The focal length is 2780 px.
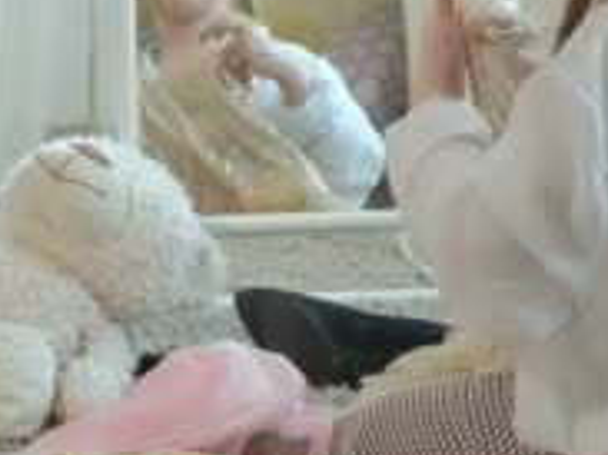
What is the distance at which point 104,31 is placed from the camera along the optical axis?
257 centimetres

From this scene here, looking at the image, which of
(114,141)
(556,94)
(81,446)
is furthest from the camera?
(114,141)

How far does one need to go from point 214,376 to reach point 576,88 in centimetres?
53

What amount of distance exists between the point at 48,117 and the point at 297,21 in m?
0.64

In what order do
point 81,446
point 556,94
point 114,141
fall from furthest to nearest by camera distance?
point 114,141, point 81,446, point 556,94

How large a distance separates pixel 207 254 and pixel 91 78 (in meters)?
0.74

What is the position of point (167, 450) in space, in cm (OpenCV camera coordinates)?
(-10, 16, 204)

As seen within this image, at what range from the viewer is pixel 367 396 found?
1986 millimetres

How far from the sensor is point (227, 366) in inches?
84.5

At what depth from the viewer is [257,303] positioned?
2355 millimetres

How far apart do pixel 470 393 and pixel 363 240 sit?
35.7 inches

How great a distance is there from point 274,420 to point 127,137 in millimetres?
499

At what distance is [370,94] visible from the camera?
2512 millimetres

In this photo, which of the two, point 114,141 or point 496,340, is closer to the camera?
point 496,340

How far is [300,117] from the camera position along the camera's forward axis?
2.50 m

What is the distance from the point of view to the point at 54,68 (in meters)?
3.06

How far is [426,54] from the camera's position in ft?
6.24

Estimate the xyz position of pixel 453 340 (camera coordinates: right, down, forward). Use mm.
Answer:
(111, 83, 2061)

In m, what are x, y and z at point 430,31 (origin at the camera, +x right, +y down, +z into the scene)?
(0.09, -0.13, 1.90)

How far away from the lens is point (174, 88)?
252cm

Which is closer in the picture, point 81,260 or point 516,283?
point 516,283

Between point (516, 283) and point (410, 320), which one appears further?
point (410, 320)

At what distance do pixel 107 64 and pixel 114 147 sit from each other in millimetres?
255
